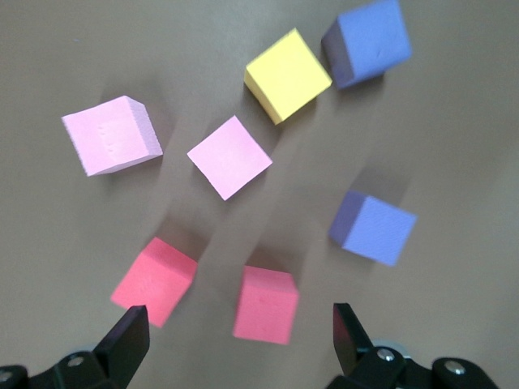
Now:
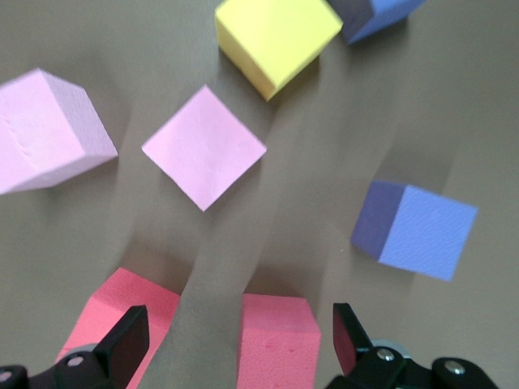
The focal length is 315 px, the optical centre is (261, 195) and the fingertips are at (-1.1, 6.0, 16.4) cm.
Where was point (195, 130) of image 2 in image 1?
[224, 144]
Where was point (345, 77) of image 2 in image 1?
[334, 112]
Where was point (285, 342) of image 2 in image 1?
[272, 298]
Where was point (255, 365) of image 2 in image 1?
[250, 312]
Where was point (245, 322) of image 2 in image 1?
[245, 282]
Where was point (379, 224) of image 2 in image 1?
[346, 222]
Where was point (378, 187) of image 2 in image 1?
[350, 196]
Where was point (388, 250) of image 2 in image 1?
[350, 240]
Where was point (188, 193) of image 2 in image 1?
[216, 188]
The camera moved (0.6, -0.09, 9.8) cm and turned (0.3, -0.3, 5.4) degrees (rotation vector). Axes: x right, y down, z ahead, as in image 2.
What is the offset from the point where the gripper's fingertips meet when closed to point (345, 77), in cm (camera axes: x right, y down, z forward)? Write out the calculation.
Match in image 1: (334, 112)
Lens distortion: small
Without the rotation = (334, 112) rotated by (-0.3, 0.3, -5.4) degrees = (328, 107)
Parallax in y = 107 − 77 = 30 px
Pixels from centre = 107 − 195 = -88 px
Depth = (focal length × move down − pixels from centre × move ahead) / parallax = (315 × (-0.09) − (-88) × 9.8) / 30 = (-28.35 − (-862.4)) / 30 = 834.05 / 30 = 27.8 cm
Right of the camera = (x − centre x) × depth / focal length = (345 − 261) × 27.8 / 315 = 7.4 cm
Down from the camera = (y − centre y) × depth / focal length = (77 − 195) × 27.8 / 315 = -10.4 cm
Offset = (right, down, depth) − fingertips = (7.4, -10.4, 27.8) − (-1.1, 6.0, 16.4) = (8.5, -16.4, 11.4) cm
Would closing now pinch that exact spot? no
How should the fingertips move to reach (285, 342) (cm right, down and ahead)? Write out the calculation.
Match in image 1: (272, 298)
Lens distortion: small
Without the rotation = (272, 298) rotated by (-0.3, 0.3, -5.4) degrees = (283, 298)
Parallax in y = 298 − 342 = -44 px
Pixels from centre = 298 − 195 = 103 px
Depth = (focal length × move down − pixels from centre × move ahead) / parallax = (315 × (-0.09) − 103 × 9.8) / (-44) = (-28.35 − 1009.4) / (-44) = -1037.75 / (-44) = 23.6 cm
Right of the camera = (x − centre x) × depth / focal length = (285 − 261) × 23.6 / 315 = 1.8 cm
Down from the camera = (y − centre y) × depth / focal length = (342 − 195) × 23.6 / 315 = 11.0 cm
Offset = (right, down, depth) − fingertips = (1.8, 11.0, 23.6) − (-1.1, 6.0, 16.4) = (2.9, 5.0, 7.2) cm
Would closing now pinch that exact spot? no
